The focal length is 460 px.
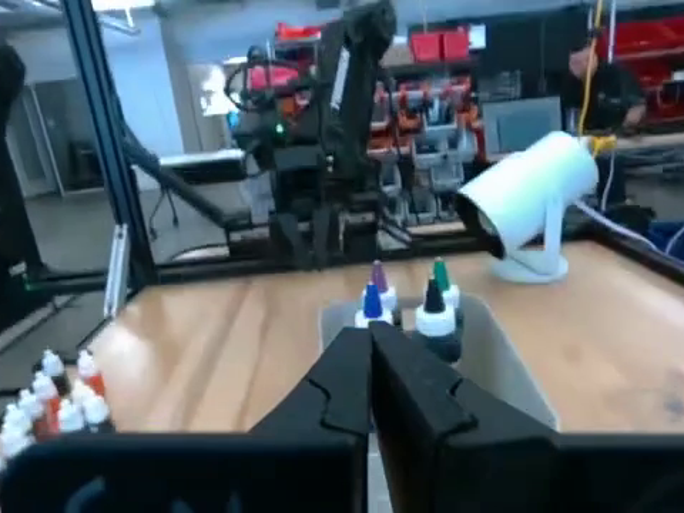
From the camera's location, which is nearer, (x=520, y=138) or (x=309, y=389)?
(x=309, y=389)

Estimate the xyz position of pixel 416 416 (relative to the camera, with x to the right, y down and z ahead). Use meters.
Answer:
(0.011, 0.024, 0.068)

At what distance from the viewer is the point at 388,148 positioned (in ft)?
7.44

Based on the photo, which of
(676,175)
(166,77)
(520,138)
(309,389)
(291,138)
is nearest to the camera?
(309,389)

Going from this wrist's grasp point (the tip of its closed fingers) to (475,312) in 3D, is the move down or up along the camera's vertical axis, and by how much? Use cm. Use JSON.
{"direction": "down", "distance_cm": 2.8}

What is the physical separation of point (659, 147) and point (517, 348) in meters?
2.21

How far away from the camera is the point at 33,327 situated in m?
2.80

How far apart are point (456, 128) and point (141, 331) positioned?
193.8 centimetres

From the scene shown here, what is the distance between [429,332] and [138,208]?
567mm

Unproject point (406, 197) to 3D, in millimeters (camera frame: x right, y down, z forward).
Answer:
(323, -297, 2341)

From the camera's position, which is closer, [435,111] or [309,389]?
[309,389]

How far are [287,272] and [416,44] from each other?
1.79 meters

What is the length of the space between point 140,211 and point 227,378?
38.7 cm

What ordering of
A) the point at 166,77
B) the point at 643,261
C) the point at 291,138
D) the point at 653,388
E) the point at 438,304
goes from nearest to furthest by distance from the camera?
the point at 438,304
the point at 653,388
the point at 291,138
the point at 643,261
the point at 166,77

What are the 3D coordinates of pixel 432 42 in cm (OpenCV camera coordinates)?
(41.6, -99.4, 215.3)

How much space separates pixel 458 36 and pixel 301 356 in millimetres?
2083

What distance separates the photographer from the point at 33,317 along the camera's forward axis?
2.86m

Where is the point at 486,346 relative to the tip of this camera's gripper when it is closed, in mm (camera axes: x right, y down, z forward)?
(109, 53, 263)

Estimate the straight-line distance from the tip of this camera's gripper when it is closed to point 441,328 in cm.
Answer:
22.9

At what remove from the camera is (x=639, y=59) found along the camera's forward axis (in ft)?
11.46

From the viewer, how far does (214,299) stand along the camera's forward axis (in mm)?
664

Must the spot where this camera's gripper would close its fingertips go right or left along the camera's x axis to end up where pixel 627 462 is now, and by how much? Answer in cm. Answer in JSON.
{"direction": "right", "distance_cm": 1.6}

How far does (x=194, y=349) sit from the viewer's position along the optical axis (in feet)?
1.73

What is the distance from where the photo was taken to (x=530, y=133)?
2.17 metres

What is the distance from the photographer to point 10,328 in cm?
262.1

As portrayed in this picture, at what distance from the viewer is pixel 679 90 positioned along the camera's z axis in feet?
10.40

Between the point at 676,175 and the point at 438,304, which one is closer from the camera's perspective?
the point at 438,304
